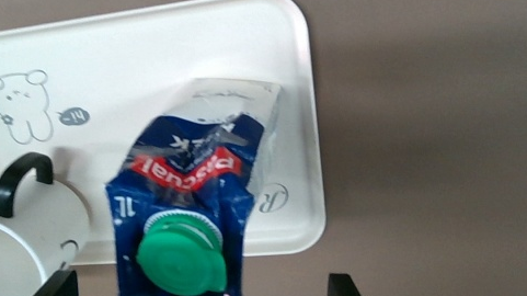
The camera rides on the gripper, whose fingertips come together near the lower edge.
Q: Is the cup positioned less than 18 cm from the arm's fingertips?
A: no
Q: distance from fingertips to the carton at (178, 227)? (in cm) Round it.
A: 3 cm
